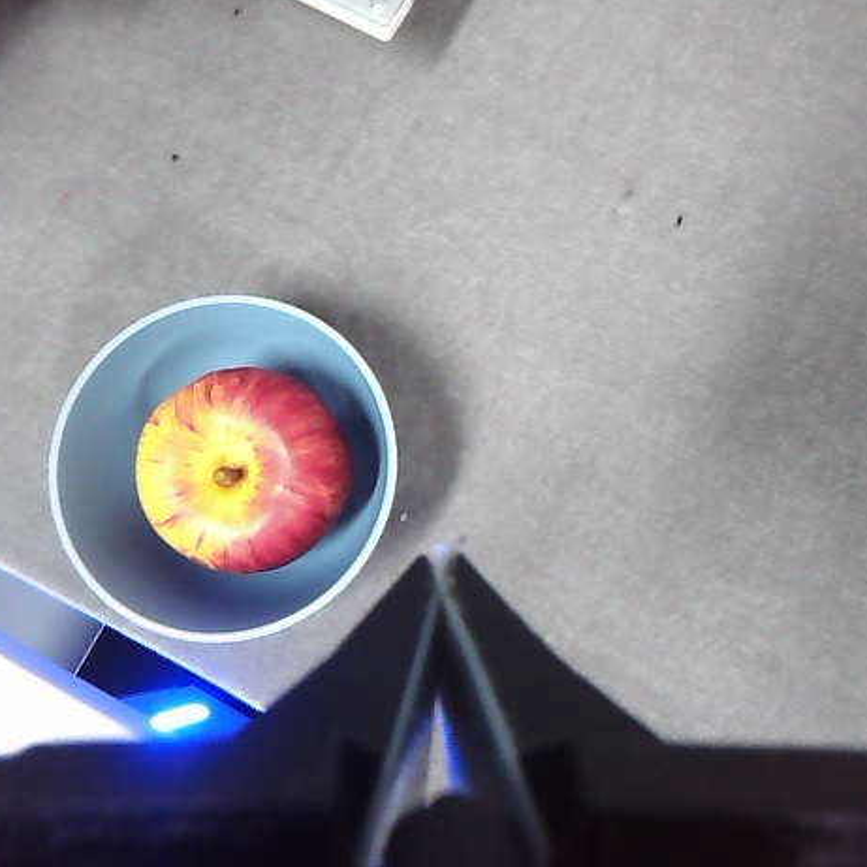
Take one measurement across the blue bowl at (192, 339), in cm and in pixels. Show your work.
Actual size ≈ 12.0 cm
Opposite edges: (222, 298), (222, 640)
Size in the image = 640 − 298 = 342 px
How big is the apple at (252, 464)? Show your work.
Actual size ≈ 7.0 cm
Opposite edges: (152, 527), (331, 415)
Size in the image = √((331 − 152)² + (527 − 415)²) = 211 px
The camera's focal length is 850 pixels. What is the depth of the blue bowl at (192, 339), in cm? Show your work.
Distance from the camera = focal length × actual size ÷ size in the image = 850 × 12.0 ÷ 342 = 29.8 cm
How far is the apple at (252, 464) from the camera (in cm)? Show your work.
Distance from the camera = focal length × actual size ÷ size in the image = 850 × 7.0 ÷ 211 = 28.2 cm
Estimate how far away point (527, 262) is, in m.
0.360
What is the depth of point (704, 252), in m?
0.358
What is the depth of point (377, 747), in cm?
7.5
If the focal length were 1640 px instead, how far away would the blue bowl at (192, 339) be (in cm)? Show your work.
Distance from the camera = focal length × actual size ÷ size in the image = 1640 × 12.0 ÷ 342 = 57.5 cm
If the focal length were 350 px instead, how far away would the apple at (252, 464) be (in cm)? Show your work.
Distance from the camera = focal length × actual size ÷ size in the image = 350 × 7.0 ÷ 211 = 11.6 cm
